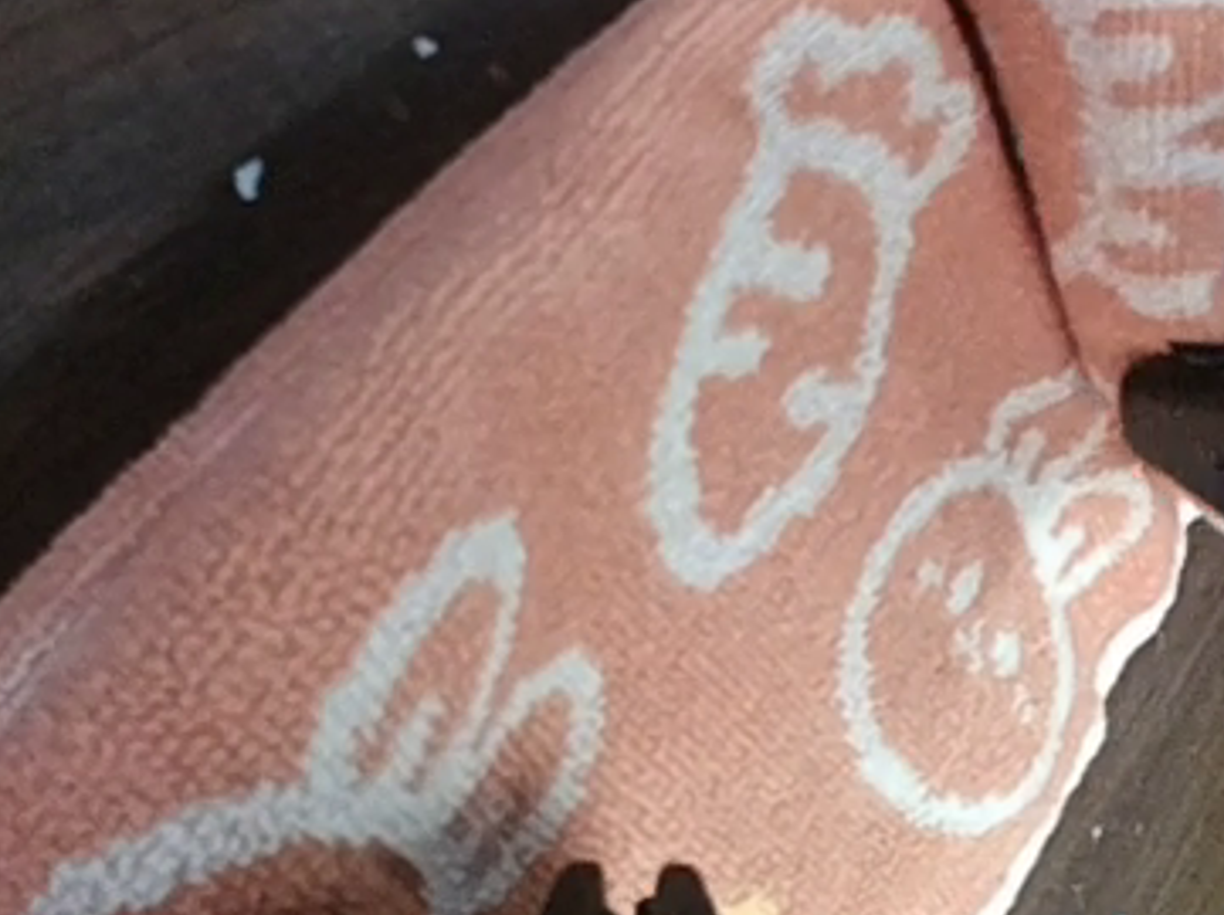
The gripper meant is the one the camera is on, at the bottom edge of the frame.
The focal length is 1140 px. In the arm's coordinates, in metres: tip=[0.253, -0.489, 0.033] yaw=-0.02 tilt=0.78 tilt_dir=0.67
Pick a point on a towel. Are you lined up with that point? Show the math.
Towel: at (683, 506)
Where the gripper would land if it went straight down: (506, 836)
Error right in the image ≈ 0.010 m
Error up in the image ≈ 0.036 m
Image right, in the arm's axes = (cos(yaw), sin(yaw)) = (cos(-0.02), sin(-0.02)) = (1.000, -0.020)
Image up, in the arm's axes = (-sin(yaw), cos(yaw)) = (0.020, 1.000)
Move = error right × image right + error up × image up = 0.010 × (1.000, -0.020) + 0.036 × (0.020, 1.000) = (0.011, 0.036) m
Target = tip + move = (0.253, -0.489) + (0.011, 0.036) = (0.264, -0.453) m
Distance to move = √(0.011² + 0.036²) = 0.038 m
Lined up (within 0.02 m)? 0.038 ≥ 0.02, so no
